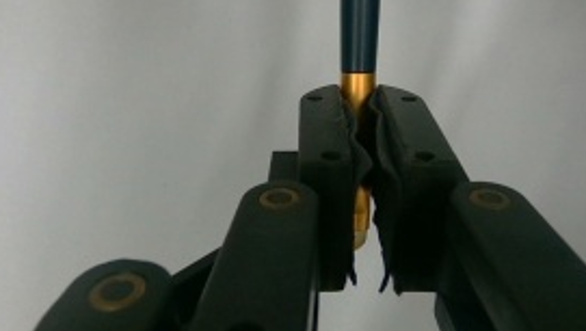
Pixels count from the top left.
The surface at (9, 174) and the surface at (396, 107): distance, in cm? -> 15.1 centimeters
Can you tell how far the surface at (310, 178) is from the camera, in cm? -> 8.1 centimeters
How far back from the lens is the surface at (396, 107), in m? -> 0.096 meters
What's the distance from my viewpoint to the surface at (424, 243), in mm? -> 83 millimeters
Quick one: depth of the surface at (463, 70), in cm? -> 15.1 centimeters
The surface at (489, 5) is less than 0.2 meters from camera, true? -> yep
